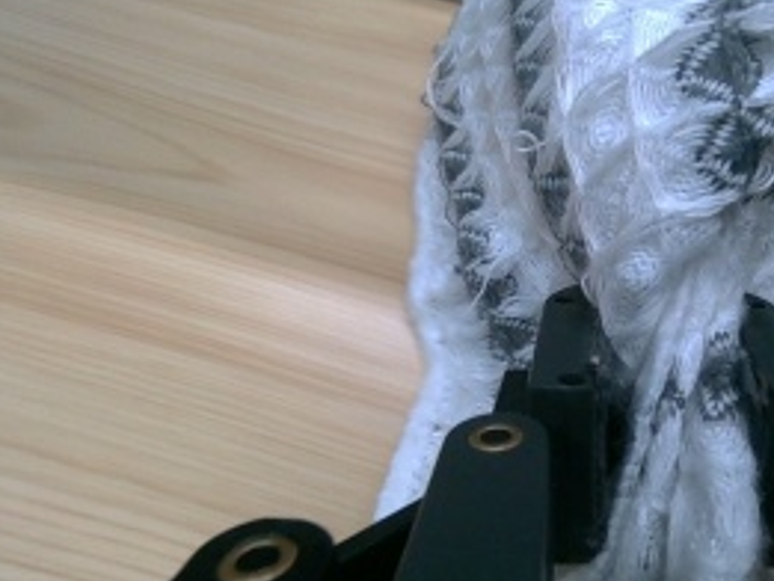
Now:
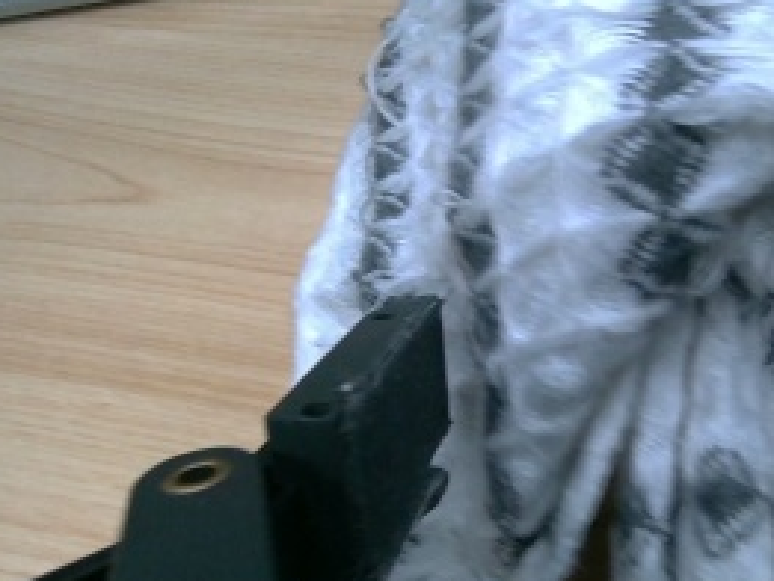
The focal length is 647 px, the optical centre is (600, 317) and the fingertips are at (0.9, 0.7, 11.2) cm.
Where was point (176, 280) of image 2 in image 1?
[236, 256]
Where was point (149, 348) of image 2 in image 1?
[213, 318]
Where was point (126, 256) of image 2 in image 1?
[197, 229]
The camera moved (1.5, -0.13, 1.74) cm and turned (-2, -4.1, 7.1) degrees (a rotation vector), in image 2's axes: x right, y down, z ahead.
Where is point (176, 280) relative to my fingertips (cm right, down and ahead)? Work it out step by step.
In image 1: (236, 256)
Lens distortion: small
Corrected for the turn = (236, 256) rotated by (2, 4.1, -7.1) degrees = (288, 277)
Parallax in x = 288 - 176 = 112 px
Pixels from centre = 288 - 600 = -312 px
Depth = (focal length * move right - pixels from centre * move ahead) / parallax = (647 * 1.5 - (-312) * 1.74) / 112 = (970.5 - (-542.88)) / 112 = 1513.38 / 112 = 13.5 cm
Right of the camera = (x - centre x) * depth / focal length = (176 - 600) * 13.5 / 647 = -8.8 cm
Down from the camera = (y - centre y) * depth / focal length = (280 - 317) * 13.5 / 647 = -0.8 cm
From the fingertips = (right, down, depth) - fingertips = (-8.8, -0.8, 13.5) - (0.9, 0.7, 11.2) = (-9.7, -1.5, 2.3) cm
Between the fingers? no
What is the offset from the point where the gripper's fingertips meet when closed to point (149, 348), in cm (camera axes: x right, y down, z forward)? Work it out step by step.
In image 1: (213, 318)
Lens distortion: small
Corrected for the turn = (213, 318) rotated by (2, 4.1, -7.1) degrees = (275, 339)
Parallax in x = 275 - 149 = 126 px
Pixels from centre = 275 - 600 = -325 px
Depth = (focal length * move right - pixels from centre * move ahead) / parallax = (647 * 1.5 - (-325) * 1.74) / 126 = (970.5 - (-565.5)) / 126 = 1536 / 126 = 12.2 cm
Right of the camera = (x - centre x) * depth / focal length = (149 - 600) * 12.2 / 647 = -8.5 cm
Down from the camera = (y - centre y) * depth / focal length = (348 - 317) * 12.2 / 647 = 0.6 cm
From the fingertips = (right, down, depth) - fingertips = (-8.5, 0.6, 12.2) - (0.9, 0.7, 11.2) = (-9.4, -0.1, 1.0) cm
Between the fingers? no
